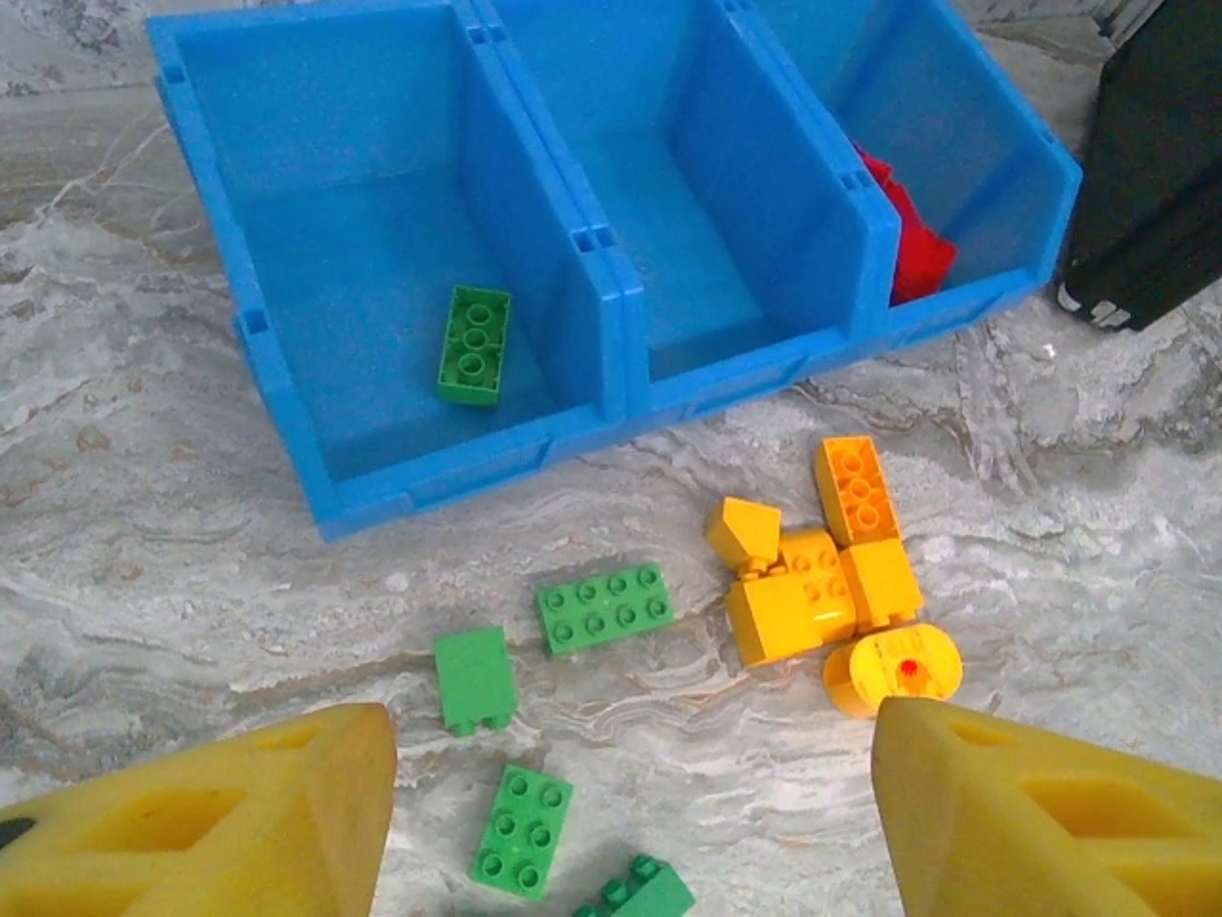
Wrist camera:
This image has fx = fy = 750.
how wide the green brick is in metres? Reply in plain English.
It measures about 0.033 metres.
